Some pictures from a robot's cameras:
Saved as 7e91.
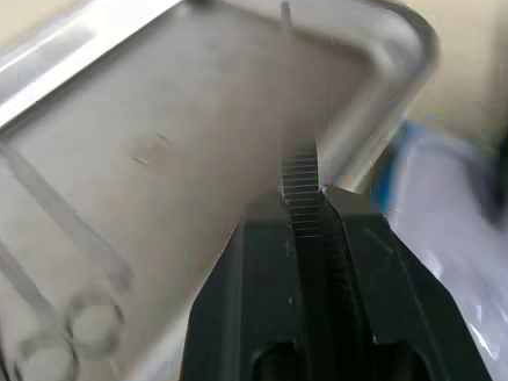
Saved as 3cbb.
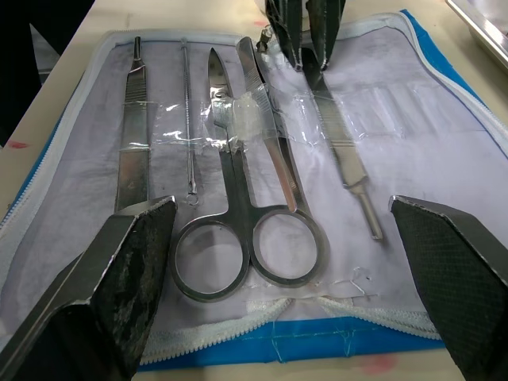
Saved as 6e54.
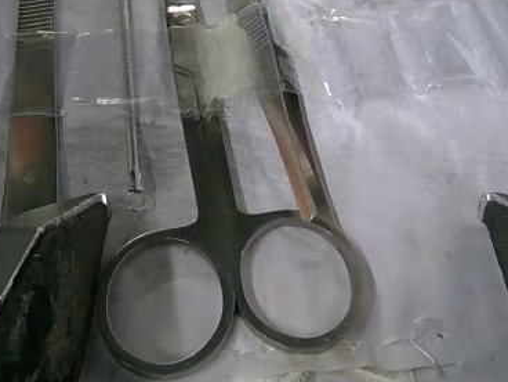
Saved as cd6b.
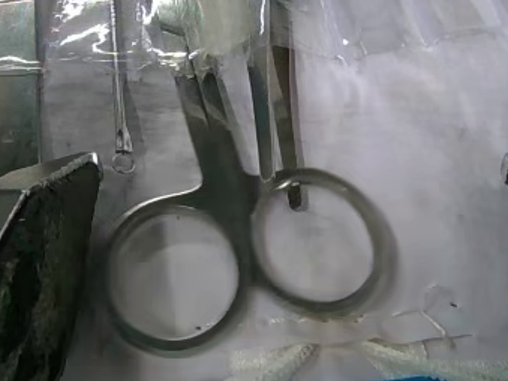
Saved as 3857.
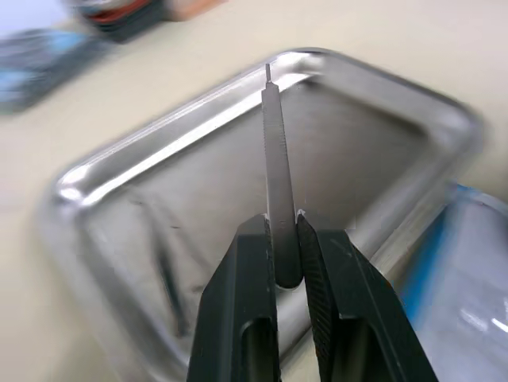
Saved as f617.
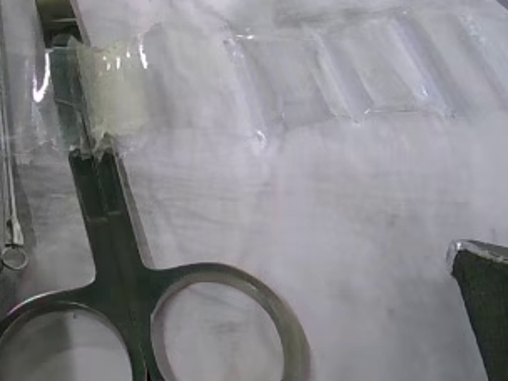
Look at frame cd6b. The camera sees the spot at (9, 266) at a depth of 66mm.
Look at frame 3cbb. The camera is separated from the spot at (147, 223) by 76mm.
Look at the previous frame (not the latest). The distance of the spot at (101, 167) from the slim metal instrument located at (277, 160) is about 197mm.
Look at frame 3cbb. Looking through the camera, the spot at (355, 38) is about 158mm away.
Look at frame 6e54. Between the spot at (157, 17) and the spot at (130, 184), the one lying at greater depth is the spot at (157, 17).
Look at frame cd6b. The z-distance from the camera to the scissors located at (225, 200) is 101mm.
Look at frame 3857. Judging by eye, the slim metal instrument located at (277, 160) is 118mm from the camera.
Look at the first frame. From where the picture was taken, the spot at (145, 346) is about 169mm away.
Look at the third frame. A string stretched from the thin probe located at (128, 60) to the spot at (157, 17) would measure 17mm.
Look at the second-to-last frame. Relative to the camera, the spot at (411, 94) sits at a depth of 269mm.
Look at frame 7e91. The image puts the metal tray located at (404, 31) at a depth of 244mm.
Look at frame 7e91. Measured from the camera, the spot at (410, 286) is 65mm away.
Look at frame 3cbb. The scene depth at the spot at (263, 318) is 82mm.
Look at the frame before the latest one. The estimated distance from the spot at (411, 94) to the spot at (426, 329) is 200mm.
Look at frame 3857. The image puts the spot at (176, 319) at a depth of 168mm.
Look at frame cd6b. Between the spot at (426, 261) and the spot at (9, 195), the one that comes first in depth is the spot at (9, 195).
